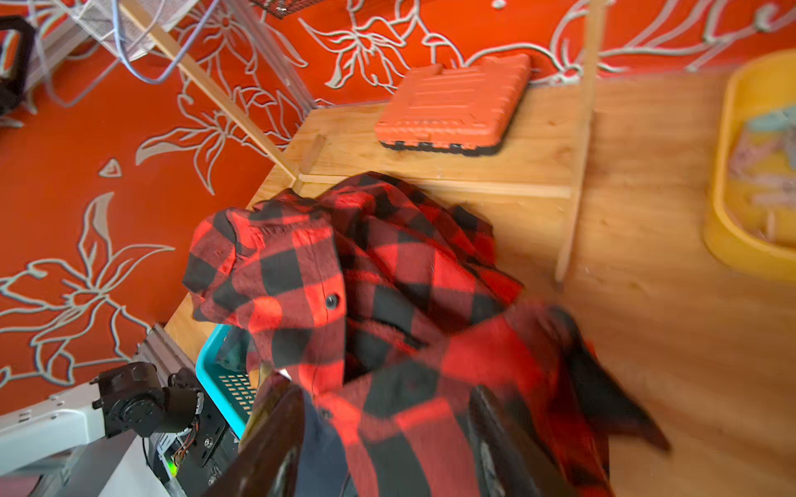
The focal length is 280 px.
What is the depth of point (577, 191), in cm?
36.6
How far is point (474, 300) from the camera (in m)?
0.254
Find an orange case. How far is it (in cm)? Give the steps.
Position in the image: (449, 111)
Edges: (381, 115), (517, 103)
Apparent size = sqrt((517 - 381)^2 + (115 - 103)^2) = 137 px
Actual size: about 26.7 cm
Distance from the camera = focal length * actual size / apparent size = 280 * 26.7 / 137 = 54.6 cm
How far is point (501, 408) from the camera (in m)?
0.081
